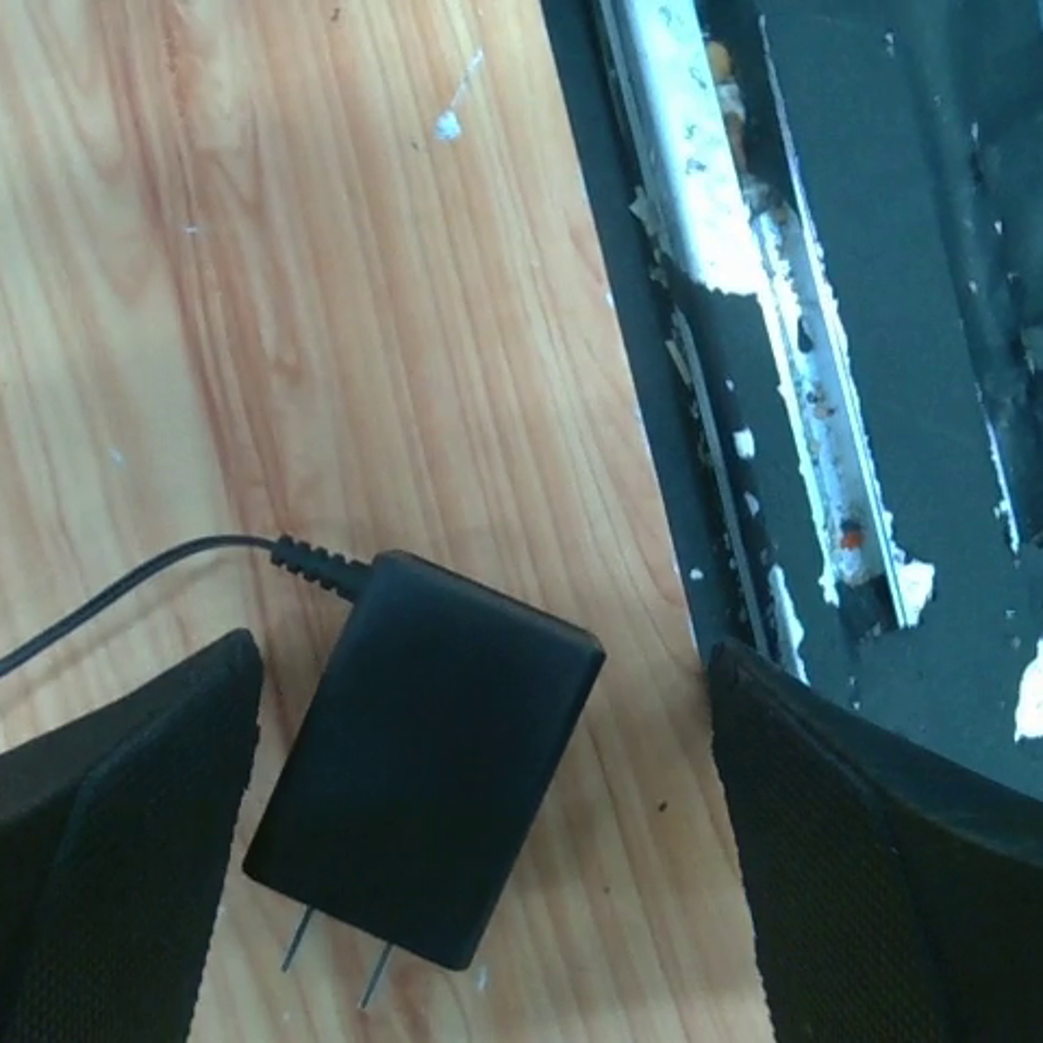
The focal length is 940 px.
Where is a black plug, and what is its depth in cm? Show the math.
Location: (457, 679)
Endpoints: (339, 919), (484, 586)
Apparent size = sqrt((484 - 339)**2 + (919 - 586)**2) = 363 px
Actual size ~ 4.9 cm
Depth = focal length * actual size / apparent size = 940 * 4.9 / 363 = 12.7 cm
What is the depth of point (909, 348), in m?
0.149
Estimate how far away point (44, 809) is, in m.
0.078
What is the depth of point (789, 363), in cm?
15.0
